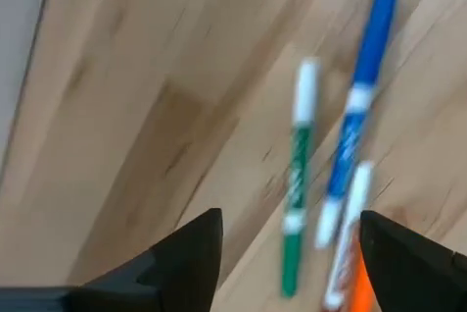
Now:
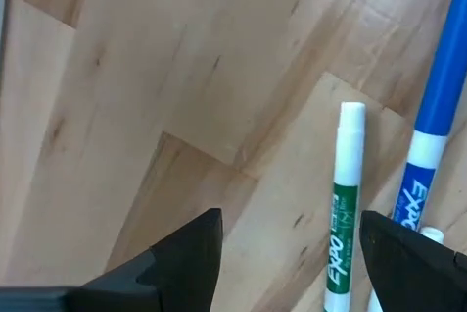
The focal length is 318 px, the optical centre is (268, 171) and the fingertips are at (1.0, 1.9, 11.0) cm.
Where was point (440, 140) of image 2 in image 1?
[368, 93]
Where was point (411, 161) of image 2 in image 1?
[350, 110]
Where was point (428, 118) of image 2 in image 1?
[360, 80]
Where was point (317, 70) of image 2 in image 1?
[283, 40]
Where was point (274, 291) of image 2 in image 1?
[244, 218]
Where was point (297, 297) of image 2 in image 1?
[262, 223]
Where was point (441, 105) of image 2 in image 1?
[368, 68]
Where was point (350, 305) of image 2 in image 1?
[303, 226]
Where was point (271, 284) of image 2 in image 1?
[242, 212]
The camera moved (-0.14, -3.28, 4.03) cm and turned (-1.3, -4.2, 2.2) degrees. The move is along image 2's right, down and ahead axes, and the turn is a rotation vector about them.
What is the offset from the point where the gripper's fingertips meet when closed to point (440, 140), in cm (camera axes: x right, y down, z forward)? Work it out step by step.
Match in image 1: (368, 93)
Lens distortion: small
Corrected for the turn = (368, 93) rotated by (1.3, 4.2, -2.2) degrees = (392, 79)
Shift in y = 79 - 140 = -61 px
Pixels from centre = 79 - 171 = -92 px
Depth = (focal length · move down - pixels from centre · move ahead) / shift = (318 · (-3.28) - (-92) · 4.03) / (-61) = (-1043.04 - (-370.76)) / (-61) = -672.28 / (-61) = 11.0 cm
Right of the camera = (x - centre x) · depth / focal length = (440 - 268) · 11.0 / 318 = 5.9 cm
Down from the camera = (y - centre y) · depth / focal length = (140 - 171) · 11.0 / 318 = -1.1 cm
From the fingertips = (right, down, depth) - fingertips = (5.9, -1.1, 11.0) - (1.0, 1.9, 11.0) = (4.9, -3.0, 0.0) cm
Would closing now pinch that exact spot? no
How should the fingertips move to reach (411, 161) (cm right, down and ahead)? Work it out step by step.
Match in image 1: (350, 110)
Lens distortion: small
Corrected for the turn = (350, 110) rotated by (1.3, 4.2, -2.2) degrees = (373, 97)
Shift in y = 97 - 161 = -64 px
Pixels from centre = 97 - 171 = -74 px
Depth = (focal length · move down - pixels from centre · move ahead) / shift = (318 · (-3.28) - (-74) · 4.03) / (-64) = (-1043.04 - (-298.22)) / (-64) = -744.82 / (-64) = 11.6 cm
Right of the camera = (x - centre x) · depth / focal length = (411 - 268) · 11.6 / 318 = 5.2 cm
Down from the camera = (y - centre y) · depth / focal length = (161 - 171) · 11.6 / 318 = -0.4 cm
From the fingertips = (right, down, depth) - fingertips = (5.2, -0.4, 11.6) - (1.0, 1.9, 11.0) = (4.2, -2.3, 0.6) cm
Would closing now pinch that exact spot? no
